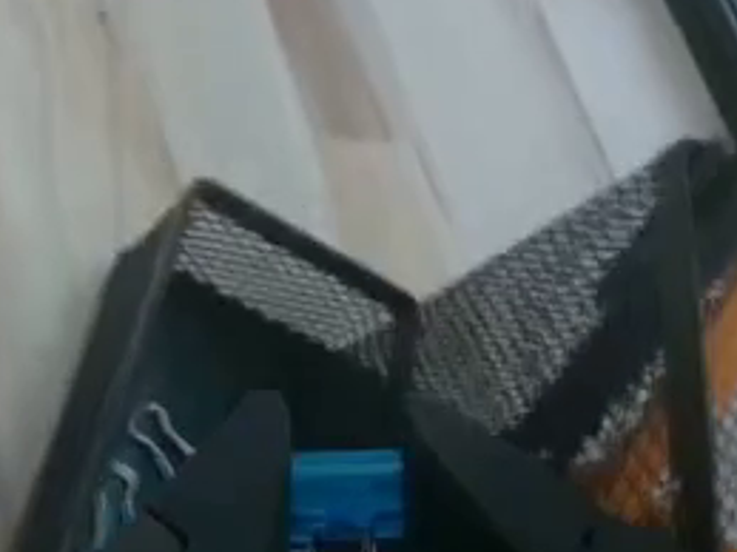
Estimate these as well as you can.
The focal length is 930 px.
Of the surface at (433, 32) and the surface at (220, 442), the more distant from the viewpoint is the surface at (433, 32).
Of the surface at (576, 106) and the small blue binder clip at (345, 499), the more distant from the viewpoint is the surface at (576, 106).
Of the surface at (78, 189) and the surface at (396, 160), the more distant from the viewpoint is the surface at (396, 160).
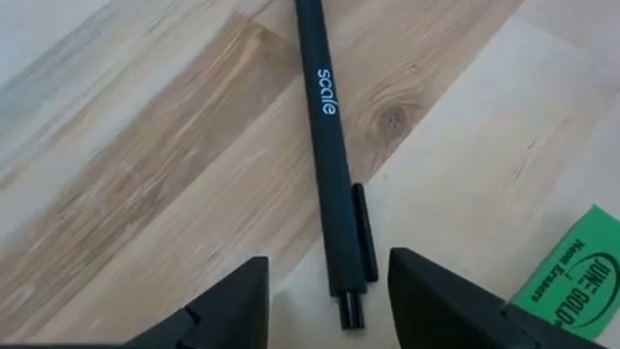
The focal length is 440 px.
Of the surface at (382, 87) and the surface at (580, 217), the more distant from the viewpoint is the surface at (382, 87).
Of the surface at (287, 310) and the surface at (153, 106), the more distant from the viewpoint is the surface at (153, 106).
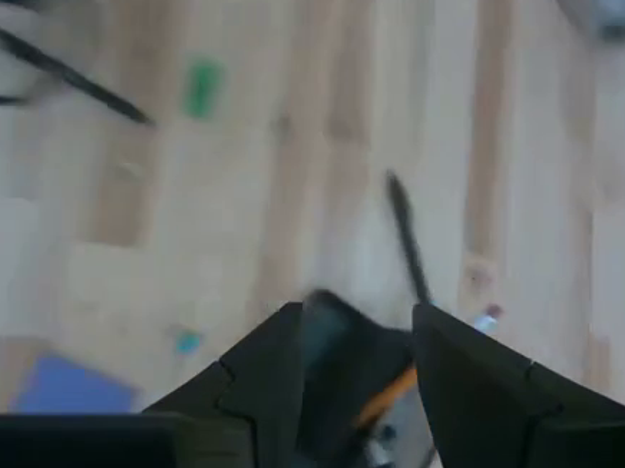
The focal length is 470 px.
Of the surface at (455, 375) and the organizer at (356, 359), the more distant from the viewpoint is the organizer at (356, 359).
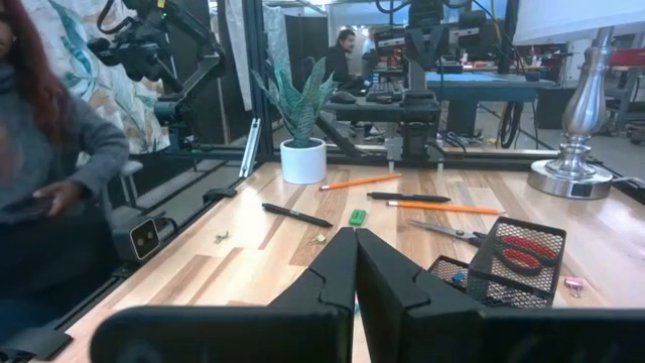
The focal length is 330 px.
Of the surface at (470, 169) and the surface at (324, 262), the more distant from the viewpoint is the surface at (470, 169).
